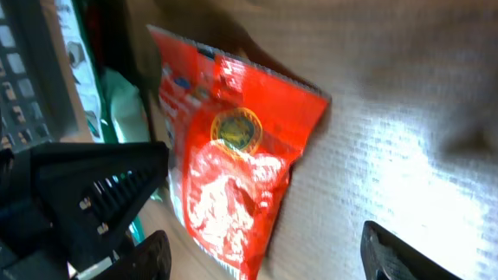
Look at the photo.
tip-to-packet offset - left: 0.4 in, up: 0.9 in and forward: 2.9 in
